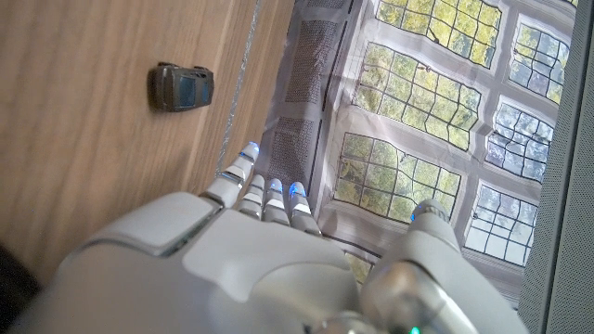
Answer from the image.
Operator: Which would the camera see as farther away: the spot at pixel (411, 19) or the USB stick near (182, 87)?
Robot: spot at pixel (411, 19)
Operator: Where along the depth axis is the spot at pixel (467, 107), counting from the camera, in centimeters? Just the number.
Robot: 55.6
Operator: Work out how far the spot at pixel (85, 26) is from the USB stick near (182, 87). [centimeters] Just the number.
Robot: 5.4
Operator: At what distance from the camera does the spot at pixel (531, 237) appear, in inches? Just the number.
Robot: 23.0
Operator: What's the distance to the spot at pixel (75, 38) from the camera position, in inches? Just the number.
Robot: 3.6
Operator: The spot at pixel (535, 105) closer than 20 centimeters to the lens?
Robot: Nope
